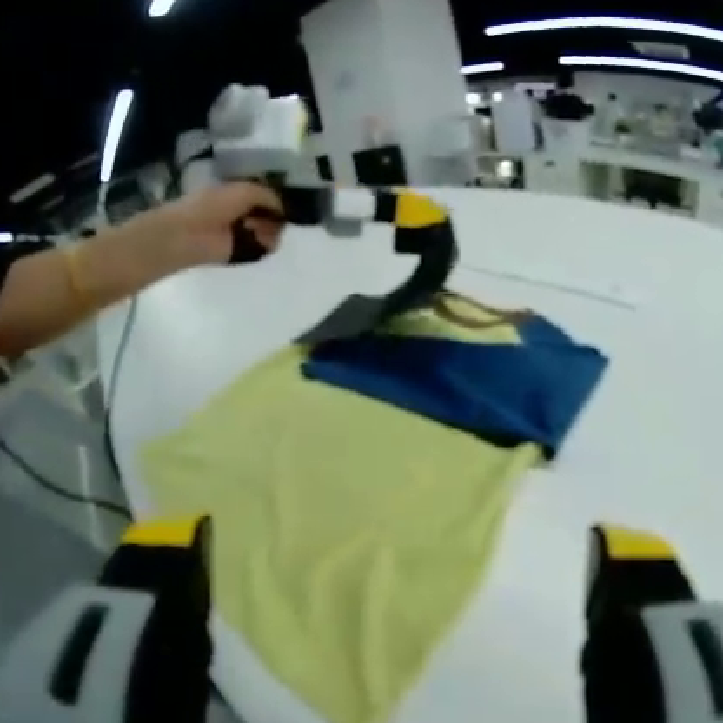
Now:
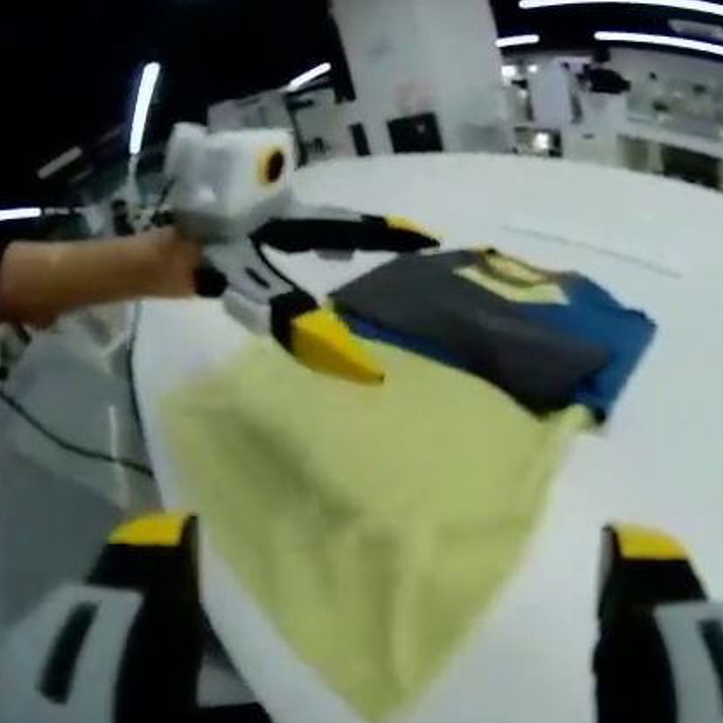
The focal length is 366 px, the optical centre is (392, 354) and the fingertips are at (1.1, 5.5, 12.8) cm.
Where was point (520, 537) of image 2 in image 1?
[476, 567]
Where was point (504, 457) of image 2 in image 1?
[460, 493]
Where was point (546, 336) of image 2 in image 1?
[500, 376]
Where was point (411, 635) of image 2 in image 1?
[380, 654]
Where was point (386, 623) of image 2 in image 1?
[357, 643]
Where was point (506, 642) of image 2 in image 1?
[469, 661]
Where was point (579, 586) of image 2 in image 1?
[536, 609]
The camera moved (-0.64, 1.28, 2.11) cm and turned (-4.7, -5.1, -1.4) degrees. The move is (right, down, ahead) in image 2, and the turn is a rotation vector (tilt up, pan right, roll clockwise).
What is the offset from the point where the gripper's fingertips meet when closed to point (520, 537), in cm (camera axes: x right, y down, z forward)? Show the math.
Match in image 1: (476, 567)
Lens distortion: too large to triangulate
Estimated depth ≈ 18.0 cm
Right of the camera ≈ 7.3 cm
Down from the camera ≈ 10.4 cm
Offset = (right, down, depth) − fingertips = (7.3, 10.4, 18.0) − (1.1, 5.5, 12.8) = (6.2, 4.9, 5.2) cm
Between the fingers? no
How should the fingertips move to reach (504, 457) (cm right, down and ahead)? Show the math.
Match in image 1: (460, 493)
Lens distortion: too large to triangulate
Estimated depth ≈ 22.9 cm
Right of the camera ≈ 7.5 cm
Down from the camera ≈ 6.9 cm
Offset = (right, down, depth) − fingertips = (7.5, 6.9, 22.9) − (1.1, 5.5, 12.8) = (6.4, 1.4, 10.1) cm
Between the fingers? no
